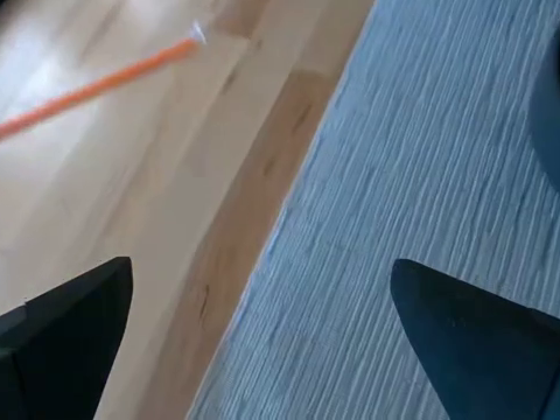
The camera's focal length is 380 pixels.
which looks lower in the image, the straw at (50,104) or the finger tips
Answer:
The finger tips
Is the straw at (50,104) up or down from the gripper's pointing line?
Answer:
Up
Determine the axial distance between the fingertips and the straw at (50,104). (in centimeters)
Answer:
Around 23.5 cm
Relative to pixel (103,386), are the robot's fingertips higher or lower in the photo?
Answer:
Higher
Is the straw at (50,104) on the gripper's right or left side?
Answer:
Left
